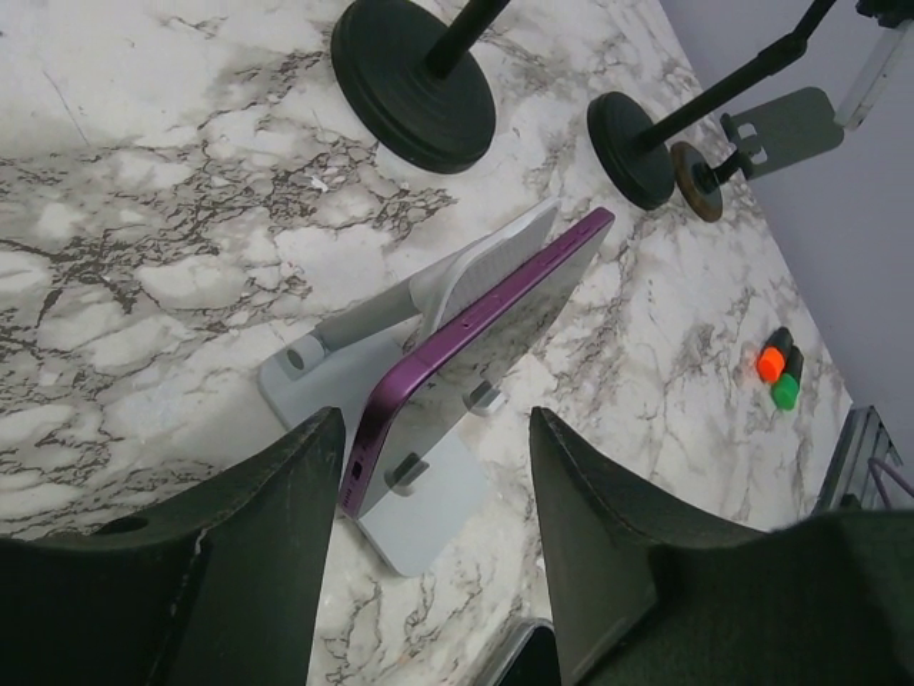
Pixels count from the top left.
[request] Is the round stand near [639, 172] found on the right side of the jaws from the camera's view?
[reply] Yes
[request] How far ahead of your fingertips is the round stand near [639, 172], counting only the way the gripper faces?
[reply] Roughly 34.4 centimeters
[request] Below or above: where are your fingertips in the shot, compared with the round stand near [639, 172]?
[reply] Below
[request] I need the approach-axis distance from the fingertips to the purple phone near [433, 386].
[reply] Roughly 0.7 centimeters
